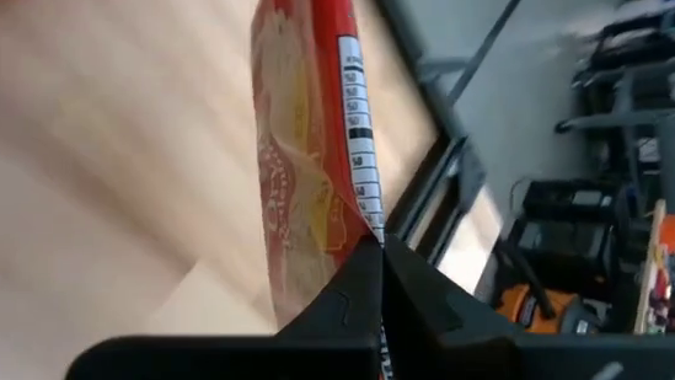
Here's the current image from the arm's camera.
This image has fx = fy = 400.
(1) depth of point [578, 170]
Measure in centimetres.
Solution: 313.7 centimetres
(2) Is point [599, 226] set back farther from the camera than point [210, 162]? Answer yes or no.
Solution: Yes
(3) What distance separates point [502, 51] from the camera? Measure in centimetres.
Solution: 228.5 centimetres
